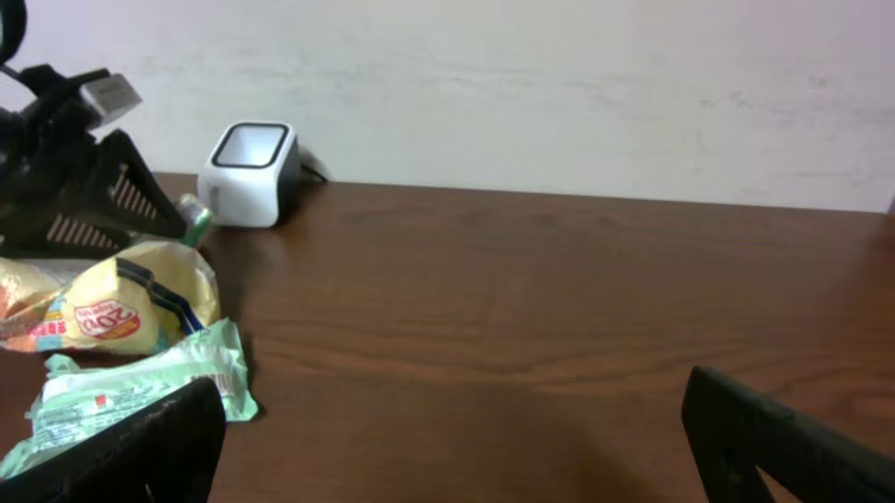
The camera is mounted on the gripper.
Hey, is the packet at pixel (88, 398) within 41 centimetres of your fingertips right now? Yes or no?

Yes.

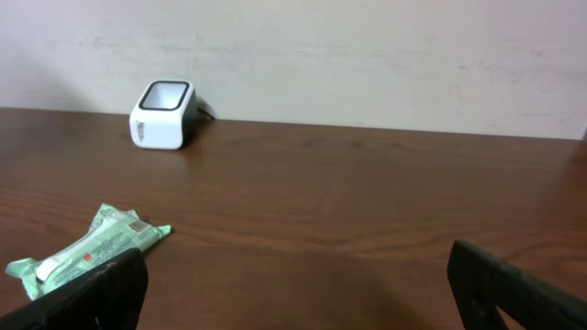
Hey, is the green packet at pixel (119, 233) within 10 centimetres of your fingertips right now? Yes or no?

No.

